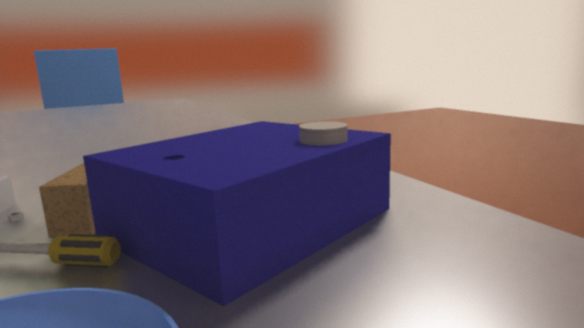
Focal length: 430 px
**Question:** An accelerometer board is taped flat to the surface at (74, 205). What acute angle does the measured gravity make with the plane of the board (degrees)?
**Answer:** about 0 degrees

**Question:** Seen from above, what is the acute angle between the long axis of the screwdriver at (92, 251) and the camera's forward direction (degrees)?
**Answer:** about 80 degrees

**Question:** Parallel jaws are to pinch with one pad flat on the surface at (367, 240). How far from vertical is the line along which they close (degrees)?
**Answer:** about 0 degrees

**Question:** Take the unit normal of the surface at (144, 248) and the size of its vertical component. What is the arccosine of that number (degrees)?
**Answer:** about 90 degrees

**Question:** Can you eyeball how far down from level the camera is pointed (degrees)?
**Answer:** about 14 degrees

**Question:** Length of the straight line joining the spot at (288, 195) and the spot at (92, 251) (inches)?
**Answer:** about 4.9 inches

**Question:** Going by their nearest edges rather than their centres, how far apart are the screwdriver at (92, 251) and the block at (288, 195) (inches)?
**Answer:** about 0.2 inches

